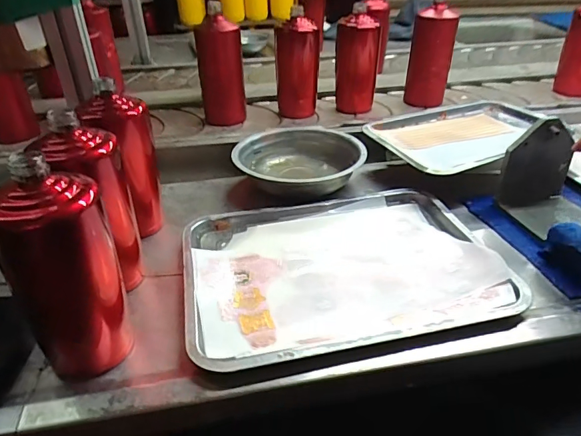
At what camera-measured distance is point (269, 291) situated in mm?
472

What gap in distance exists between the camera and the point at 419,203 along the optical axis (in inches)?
24.25

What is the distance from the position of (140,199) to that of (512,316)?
461 mm

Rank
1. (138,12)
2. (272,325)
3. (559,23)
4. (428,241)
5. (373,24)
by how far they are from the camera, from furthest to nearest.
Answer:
(559,23)
(138,12)
(373,24)
(428,241)
(272,325)

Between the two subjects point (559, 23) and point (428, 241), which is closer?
point (428, 241)

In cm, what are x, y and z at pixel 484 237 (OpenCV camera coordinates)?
(25.3, 2.6, 57.0)

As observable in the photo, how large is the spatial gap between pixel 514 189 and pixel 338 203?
9.72 inches

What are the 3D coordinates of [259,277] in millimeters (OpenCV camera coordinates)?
(-35, 67, 491)

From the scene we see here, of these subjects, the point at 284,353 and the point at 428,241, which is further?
the point at 428,241

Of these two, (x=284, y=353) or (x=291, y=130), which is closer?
(x=284, y=353)

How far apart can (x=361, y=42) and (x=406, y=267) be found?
53.8 cm

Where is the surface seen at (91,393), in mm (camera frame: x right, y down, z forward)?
(-171, 150, 374)

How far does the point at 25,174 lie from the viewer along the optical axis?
1.033 ft

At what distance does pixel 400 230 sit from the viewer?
0.566 m

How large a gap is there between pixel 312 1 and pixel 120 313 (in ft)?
4.410

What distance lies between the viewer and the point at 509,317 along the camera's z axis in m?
0.420

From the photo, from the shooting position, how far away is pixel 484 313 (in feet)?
1.390

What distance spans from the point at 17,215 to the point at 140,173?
0.870ft

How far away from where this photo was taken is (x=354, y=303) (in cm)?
45.4

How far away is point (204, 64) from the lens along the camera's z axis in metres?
0.827

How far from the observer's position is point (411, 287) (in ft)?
1.562

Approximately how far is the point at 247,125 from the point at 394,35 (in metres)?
0.806

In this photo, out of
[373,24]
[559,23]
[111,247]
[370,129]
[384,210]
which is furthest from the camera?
[559,23]
